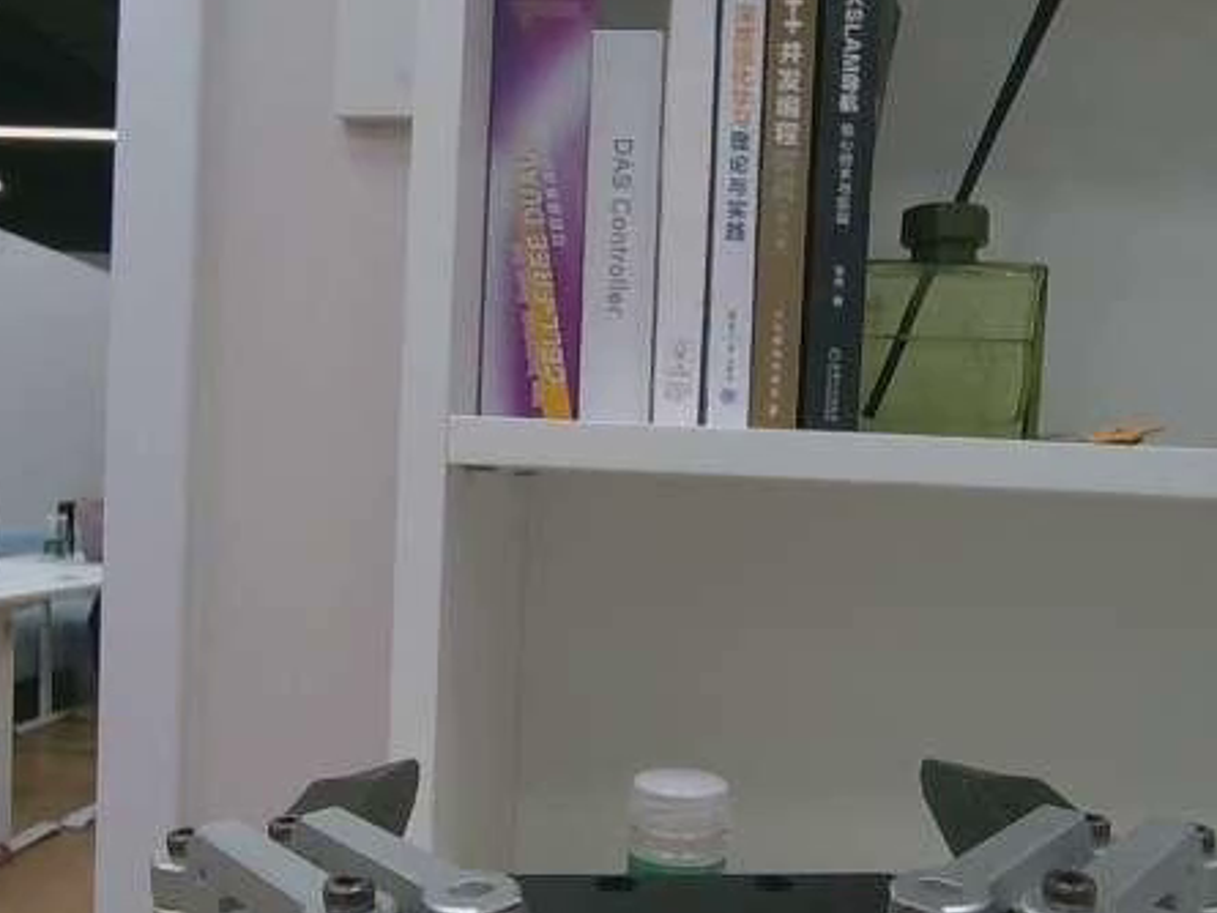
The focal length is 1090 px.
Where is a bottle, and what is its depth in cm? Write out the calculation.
Location: (676, 805)
Endpoints: (630, 822), (728, 822)
Span in the image = 728 - 630 = 98 px
True span ≈ 3.9 cm
Depth = focal length × true span / span in the image = 1090 × 3.9 / 98 = 43.4 cm
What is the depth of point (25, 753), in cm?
366.7
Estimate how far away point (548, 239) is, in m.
0.455
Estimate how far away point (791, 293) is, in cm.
44.4
